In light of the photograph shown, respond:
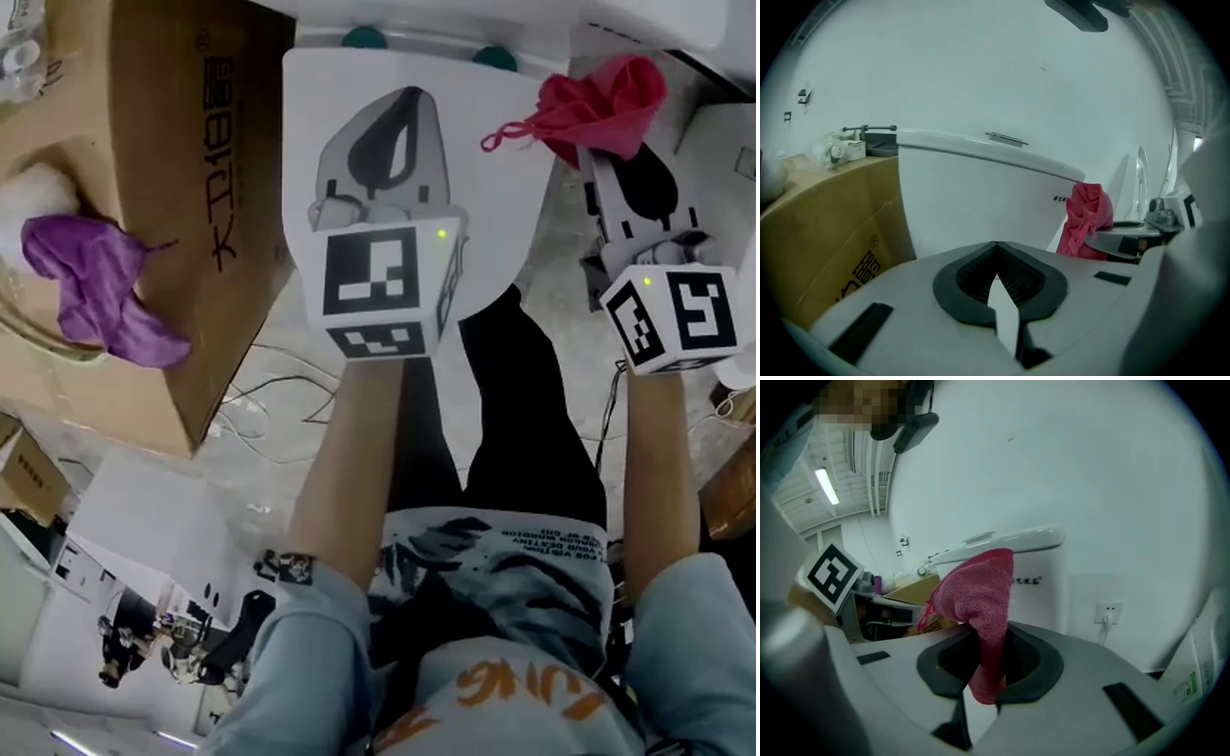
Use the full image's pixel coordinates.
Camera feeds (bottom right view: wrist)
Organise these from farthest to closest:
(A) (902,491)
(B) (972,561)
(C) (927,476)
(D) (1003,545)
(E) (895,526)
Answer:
1. (E) (895,526)
2. (A) (902,491)
3. (C) (927,476)
4. (D) (1003,545)
5. (B) (972,561)

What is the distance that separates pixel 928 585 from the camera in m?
0.415

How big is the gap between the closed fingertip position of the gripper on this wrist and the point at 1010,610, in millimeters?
91

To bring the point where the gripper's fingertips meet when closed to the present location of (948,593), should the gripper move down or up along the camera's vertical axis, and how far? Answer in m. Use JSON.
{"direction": "up", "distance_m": 0.027}

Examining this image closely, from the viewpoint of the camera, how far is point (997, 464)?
0.310 metres

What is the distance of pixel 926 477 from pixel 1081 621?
1.220 m

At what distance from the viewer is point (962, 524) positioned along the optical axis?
0.518 m

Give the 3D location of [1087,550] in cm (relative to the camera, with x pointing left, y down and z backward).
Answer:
(-25.1, -3.9, -24.5)

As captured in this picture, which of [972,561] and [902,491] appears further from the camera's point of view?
[902,491]

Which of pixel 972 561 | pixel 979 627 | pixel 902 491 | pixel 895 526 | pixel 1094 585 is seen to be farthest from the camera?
pixel 895 526

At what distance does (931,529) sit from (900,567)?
3.034m

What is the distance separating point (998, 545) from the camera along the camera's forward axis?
0.157 meters

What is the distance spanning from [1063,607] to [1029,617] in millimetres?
55

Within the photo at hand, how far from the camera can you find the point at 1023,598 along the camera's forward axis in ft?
0.527

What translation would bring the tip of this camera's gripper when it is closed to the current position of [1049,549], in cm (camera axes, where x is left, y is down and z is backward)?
(-7.3, -7.2, -1.5)

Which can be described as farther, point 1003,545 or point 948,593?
point 1003,545

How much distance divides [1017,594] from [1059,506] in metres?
0.263

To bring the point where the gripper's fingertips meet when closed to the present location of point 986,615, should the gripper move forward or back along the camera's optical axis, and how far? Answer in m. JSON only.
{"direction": "back", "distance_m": 0.025}

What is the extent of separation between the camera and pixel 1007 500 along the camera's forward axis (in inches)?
13.37

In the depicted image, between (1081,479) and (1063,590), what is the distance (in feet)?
0.932

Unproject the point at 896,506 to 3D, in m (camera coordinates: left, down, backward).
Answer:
(1.723, -1.043, -1.459)

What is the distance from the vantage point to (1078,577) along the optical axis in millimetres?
279

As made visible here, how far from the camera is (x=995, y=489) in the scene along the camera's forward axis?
0.352 m

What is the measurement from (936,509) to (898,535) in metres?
1.918

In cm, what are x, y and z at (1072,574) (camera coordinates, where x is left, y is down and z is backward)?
(-23.2, 2.7, -28.7)

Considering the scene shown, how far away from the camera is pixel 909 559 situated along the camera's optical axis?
61.76 inches

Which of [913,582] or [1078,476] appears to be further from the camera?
[913,582]
